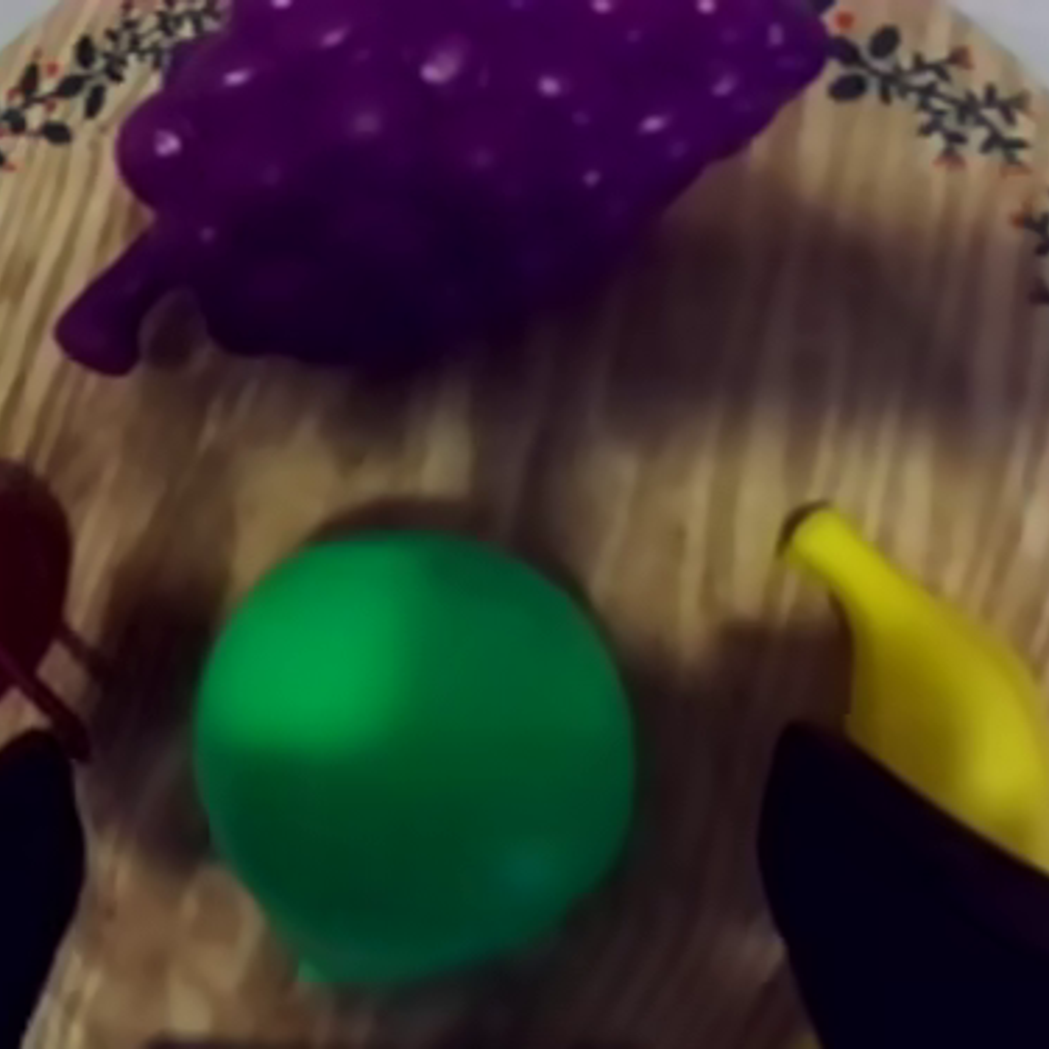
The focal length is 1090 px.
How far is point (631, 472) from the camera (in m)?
0.181
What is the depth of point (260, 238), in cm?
14.9
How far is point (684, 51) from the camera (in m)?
0.146
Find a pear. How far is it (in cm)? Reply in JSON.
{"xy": [414, 732], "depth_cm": 13.4}
